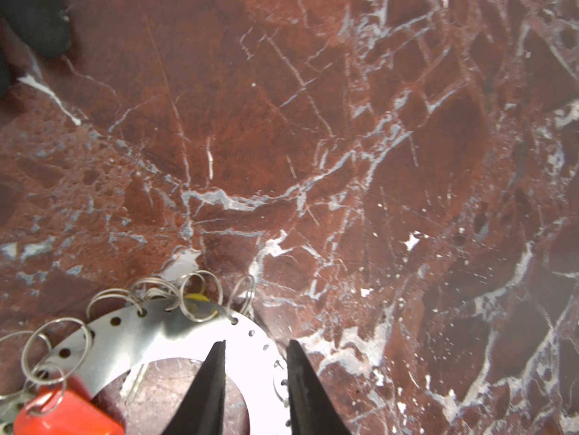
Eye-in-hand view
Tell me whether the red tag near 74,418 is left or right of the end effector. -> left
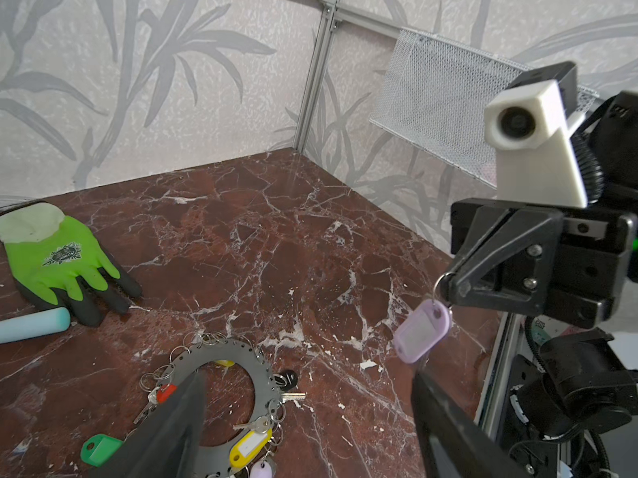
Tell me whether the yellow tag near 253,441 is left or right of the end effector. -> left
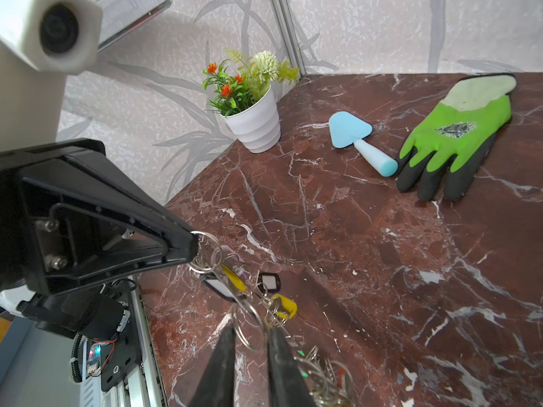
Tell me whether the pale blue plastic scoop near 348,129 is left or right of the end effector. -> right
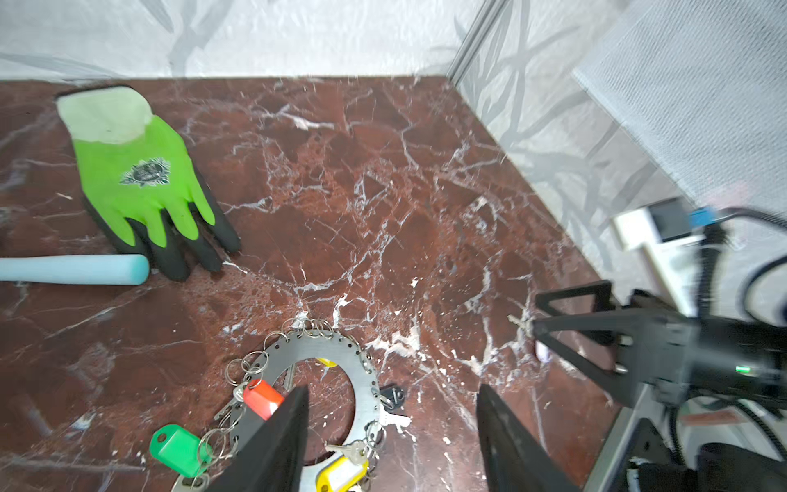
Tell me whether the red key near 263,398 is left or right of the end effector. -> left
